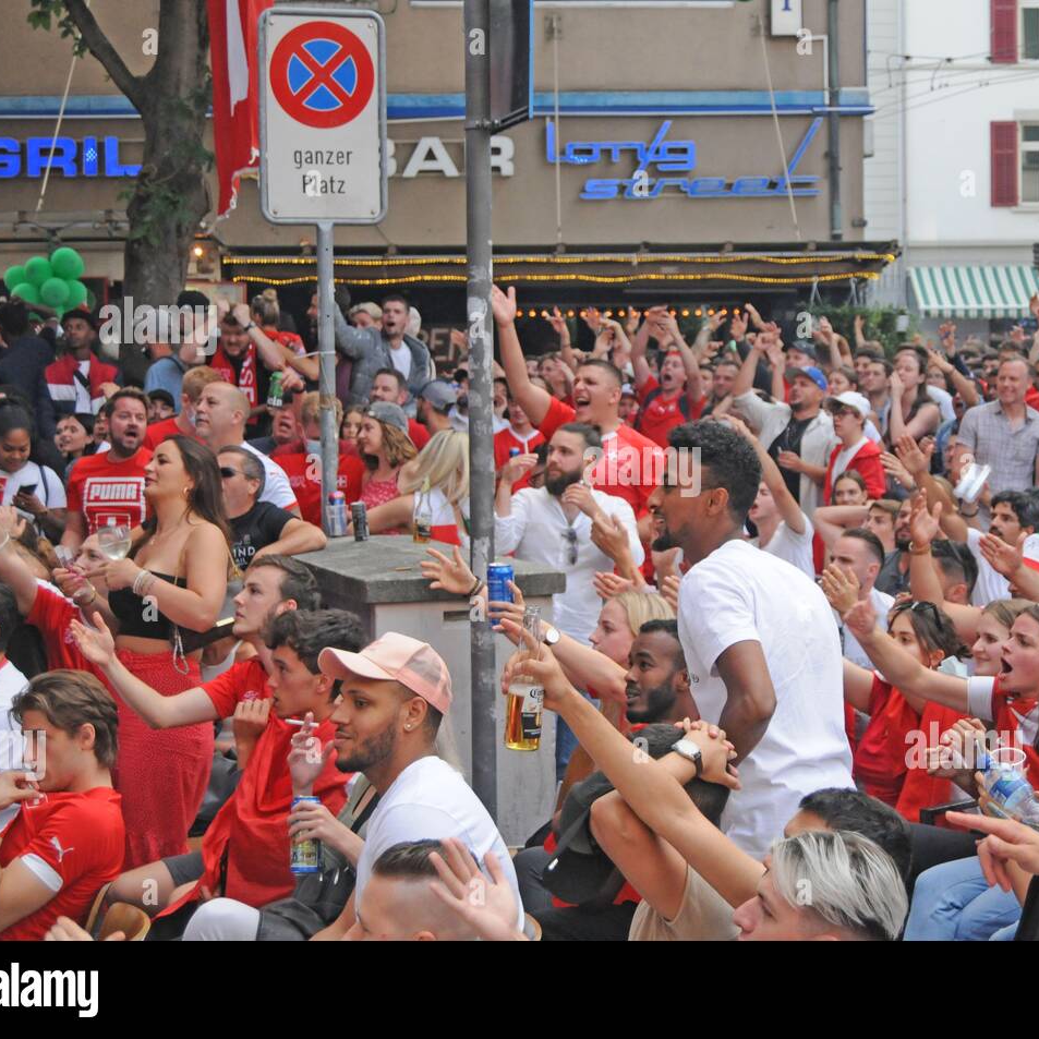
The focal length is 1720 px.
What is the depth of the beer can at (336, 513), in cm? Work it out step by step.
Edge pixels: (336, 490), (336, 537)
Physical span ≈ 21.9 cm
Apparent span = 537 - 490 = 47 px
Depth = focal length * physical span / apparent span = 1720 * 21.9 / 47 = 801.4 cm
